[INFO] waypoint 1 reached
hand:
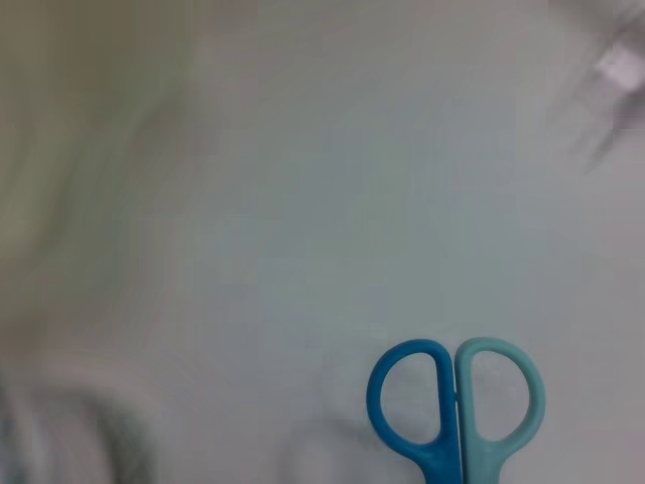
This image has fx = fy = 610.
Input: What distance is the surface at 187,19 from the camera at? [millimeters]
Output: approximately 252mm
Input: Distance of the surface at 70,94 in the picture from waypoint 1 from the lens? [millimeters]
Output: approximately 235mm
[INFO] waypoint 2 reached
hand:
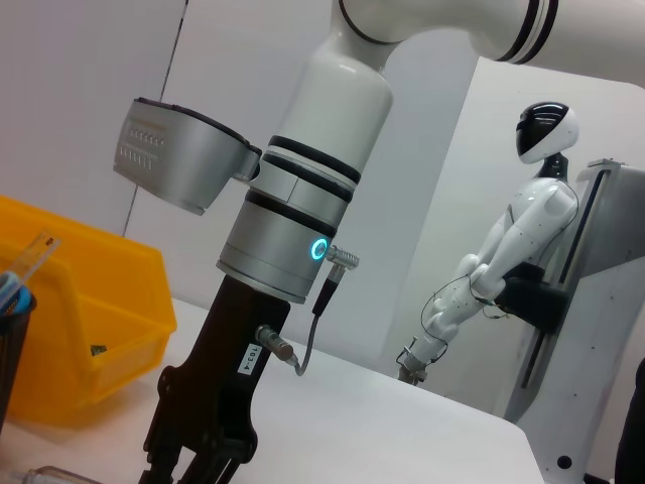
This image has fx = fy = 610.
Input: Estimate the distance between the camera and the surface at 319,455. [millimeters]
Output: approximately 517mm
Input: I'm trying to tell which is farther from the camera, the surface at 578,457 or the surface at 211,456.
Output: the surface at 578,457
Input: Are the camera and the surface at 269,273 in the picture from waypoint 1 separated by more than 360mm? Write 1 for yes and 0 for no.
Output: 0
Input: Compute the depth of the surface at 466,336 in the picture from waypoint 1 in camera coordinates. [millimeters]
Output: approximately 232mm
